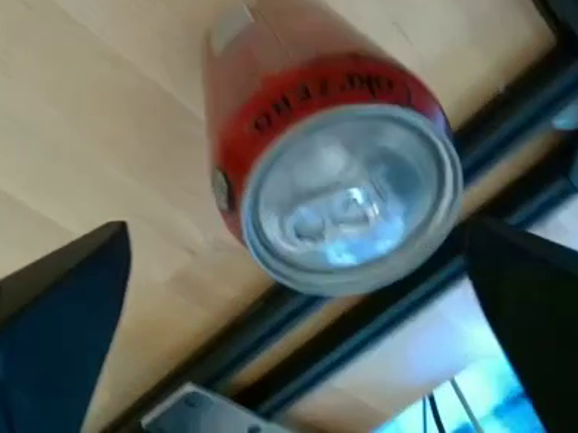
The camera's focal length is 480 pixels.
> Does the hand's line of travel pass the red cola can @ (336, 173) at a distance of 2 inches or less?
Yes.
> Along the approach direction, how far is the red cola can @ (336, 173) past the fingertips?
0.9 centimetres.
